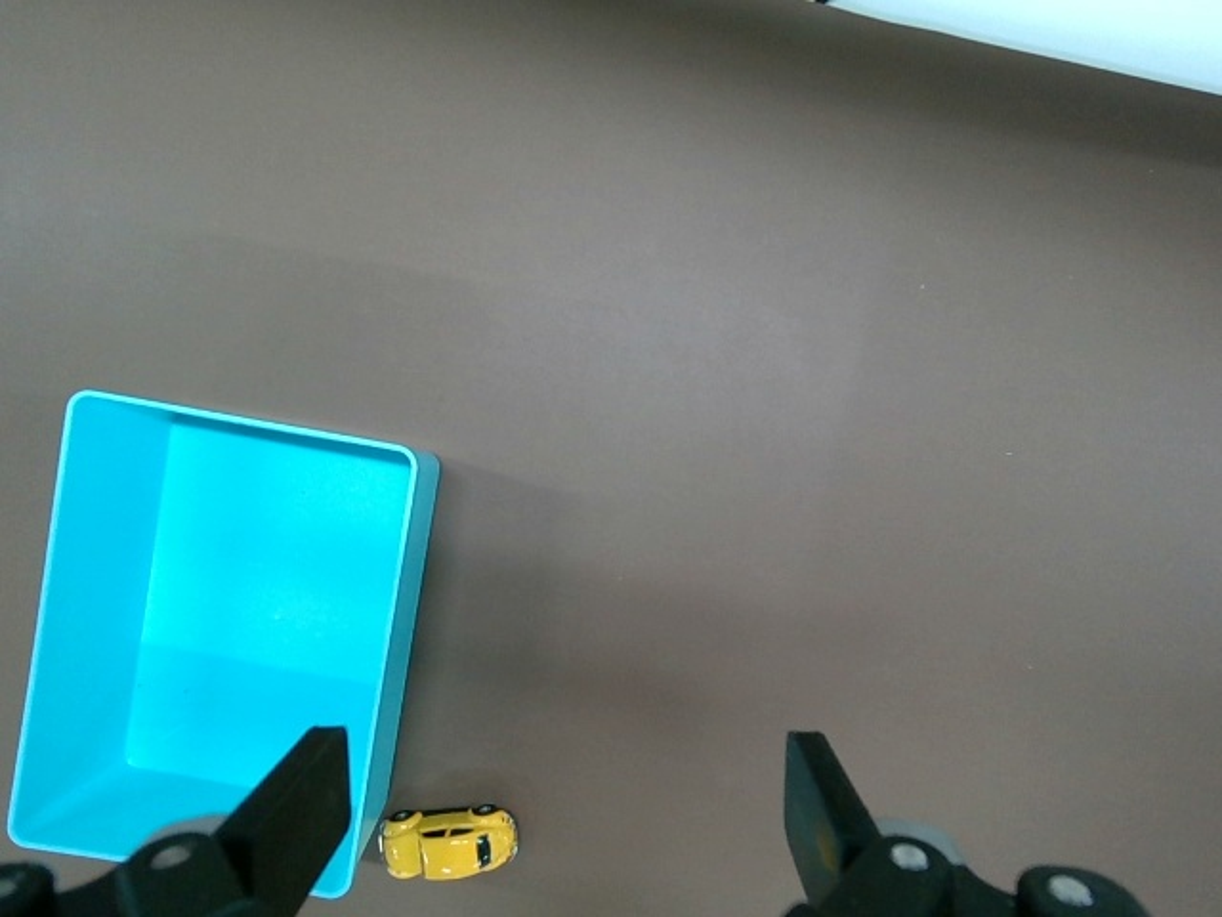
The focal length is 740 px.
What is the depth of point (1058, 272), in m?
0.593
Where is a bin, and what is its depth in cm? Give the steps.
Location: (396, 633)
Edges: (192, 819), (256, 421)
Apparent span = √((256 − 192)² + (819 − 421)²) = 403 px
True span ≈ 31.9 cm
Depth = focal length × true span / apparent span = 740 × 31.9 / 403 = 58.6 cm
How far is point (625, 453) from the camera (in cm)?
60.3
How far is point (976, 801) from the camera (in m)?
0.614
